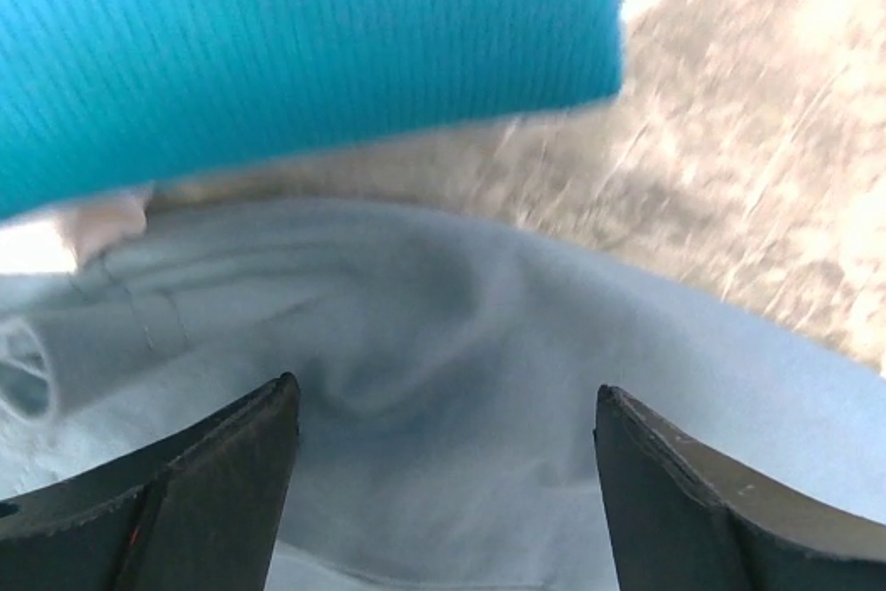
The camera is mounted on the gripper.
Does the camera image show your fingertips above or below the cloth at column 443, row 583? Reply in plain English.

In the camera image, the fingertips are above the cloth at column 443, row 583.

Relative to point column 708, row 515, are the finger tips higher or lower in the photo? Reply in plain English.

The finger tips are higher in the photo.

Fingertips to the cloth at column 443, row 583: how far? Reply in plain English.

approx 2.2 inches

